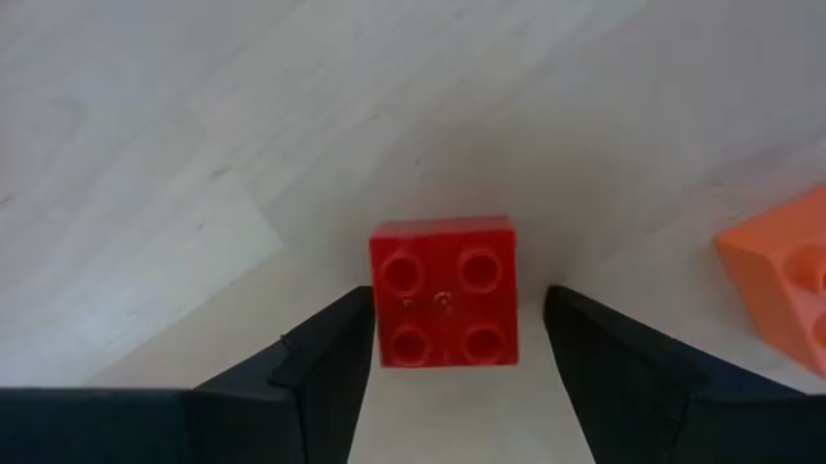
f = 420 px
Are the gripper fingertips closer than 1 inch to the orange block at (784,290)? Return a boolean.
false
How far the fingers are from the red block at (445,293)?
2.1 centimetres in a straight line.
